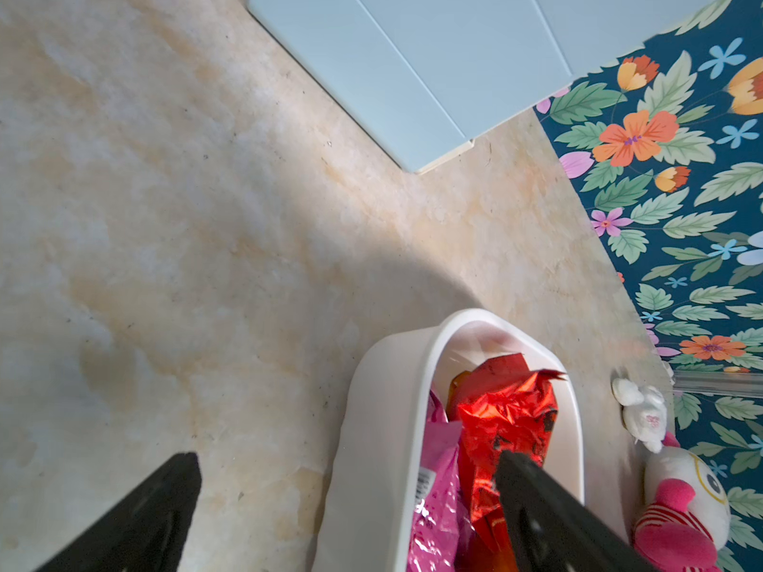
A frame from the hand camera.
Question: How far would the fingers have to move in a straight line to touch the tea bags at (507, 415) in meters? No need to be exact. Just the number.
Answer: 0.09

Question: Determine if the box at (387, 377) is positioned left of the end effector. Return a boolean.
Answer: False

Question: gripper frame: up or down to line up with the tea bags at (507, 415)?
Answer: down

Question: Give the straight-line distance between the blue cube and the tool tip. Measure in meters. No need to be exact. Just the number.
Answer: 0.17

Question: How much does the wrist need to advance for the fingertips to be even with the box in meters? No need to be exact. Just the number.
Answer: 0.05

